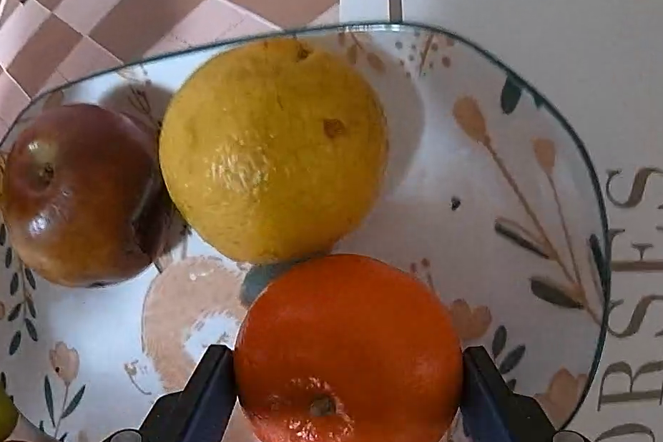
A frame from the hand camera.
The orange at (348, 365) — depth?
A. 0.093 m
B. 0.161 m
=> A
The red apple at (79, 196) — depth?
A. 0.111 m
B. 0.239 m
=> A
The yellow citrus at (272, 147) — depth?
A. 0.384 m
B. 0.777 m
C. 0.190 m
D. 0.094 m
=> D
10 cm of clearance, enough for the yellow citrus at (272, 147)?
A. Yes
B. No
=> A
